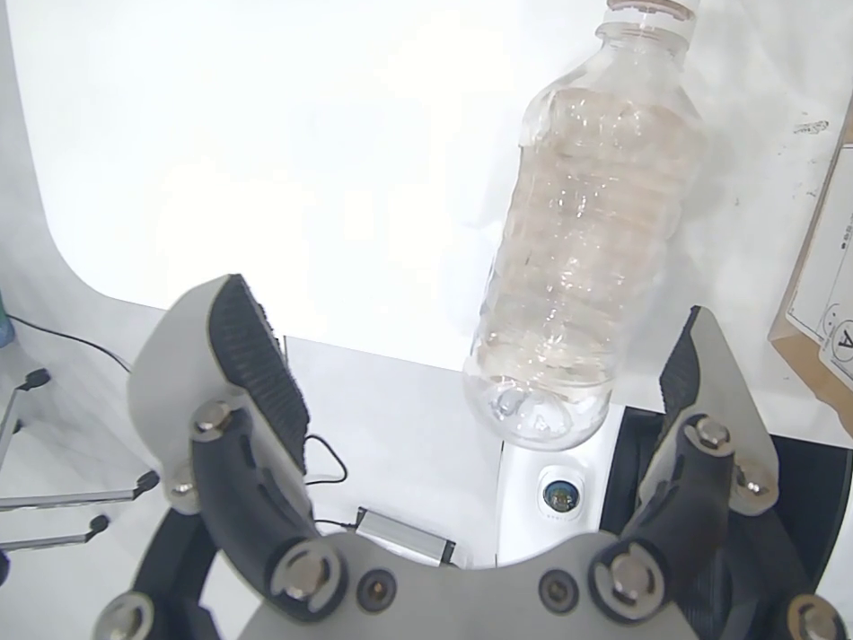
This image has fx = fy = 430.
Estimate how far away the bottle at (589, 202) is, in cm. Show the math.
Actual size ≈ 6.2 cm
Edge pixels: (514, 184), (677, 223)
Size in pixels = sqrt((677 - 514)^2 + (223 - 184)^2) = 168 px
Distance from the camera = focal length * actual size / size in pixels = 430 * 6.2 / 168 = 15.9 cm
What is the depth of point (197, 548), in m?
0.078
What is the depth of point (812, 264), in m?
0.176
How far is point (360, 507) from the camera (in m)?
1.186
